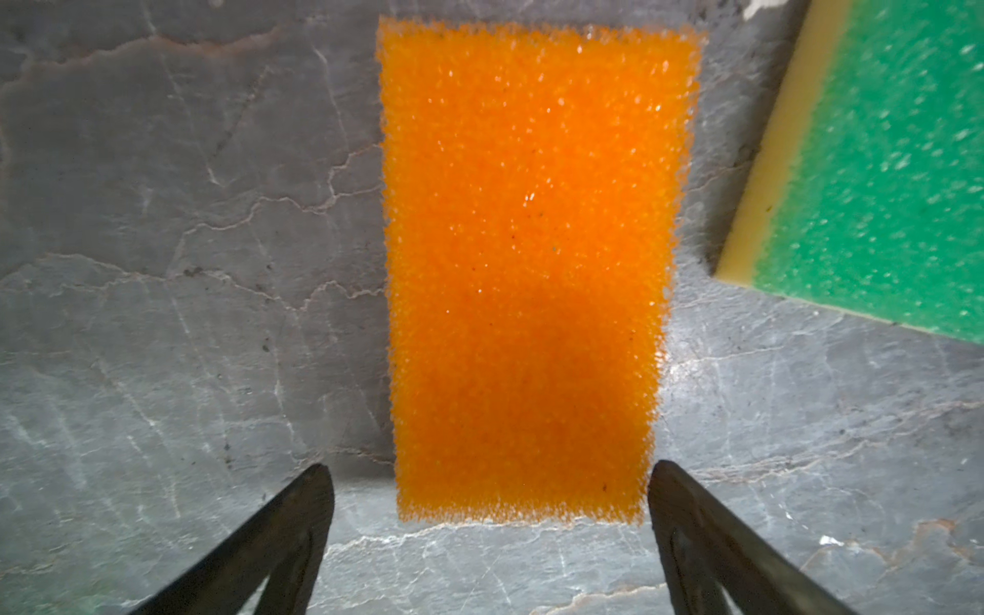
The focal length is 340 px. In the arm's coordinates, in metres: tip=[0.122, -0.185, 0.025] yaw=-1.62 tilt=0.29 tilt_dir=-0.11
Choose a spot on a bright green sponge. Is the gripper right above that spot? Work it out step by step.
Bright green sponge: at (859, 227)
Spot straight below the gripper: (488, 491)
Error right in the image ~ 0.087 m
Error up in the image ~ 0.066 m
Image right, in the arm's axes = (cos(yaw), sin(yaw)) = (cos(-1.62), sin(-1.62)) = (-0.049, -0.999)
Image up, in the arm's axes = (-sin(yaw), cos(yaw)) = (0.999, -0.049)
Move = error right * image right + error up * image up = 0.087 * (-0.049, -0.999) + 0.066 * (0.999, -0.049) = (0.062, -0.090) m
New position = tip + move = (0.122, -0.185) + (0.062, -0.090) = (0.184, -0.275) m
Length of the move = sqrt(0.062**2 + (-0.090)**2) = 0.109 m
Lined up (within 0.02 m)? 0.109 >= 0.02, so no
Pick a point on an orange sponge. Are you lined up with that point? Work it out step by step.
Orange sponge: at (538, 137)
Spot straight below the gripper: (488, 491)
Error right in the image ~ 0.012 m
Error up in the image ~ 0.085 m
Image right, in the arm's axes = (cos(yaw), sin(yaw)) = (cos(-1.62), sin(-1.62)) = (-0.049, -0.999)
Image up, in the arm's axes = (-sin(yaw), cos(yaw)) = (0.999, -0.049)
Move = error right * image right + error up * image up = 0.012 * (-0.049, -0.999) + 0.085 * (0.999, -0.049) = (0.084, -0.016) m
New position = tip + move = (0.122, -0.185) + (0.084, -0.016) = (0.206, -0.201) m
Length of the move = sqrt(0.084**2 + (-0.016)**2) = 0.086 m
Lined up (within 0.02 m)? 0.086 >= 0.02, so no
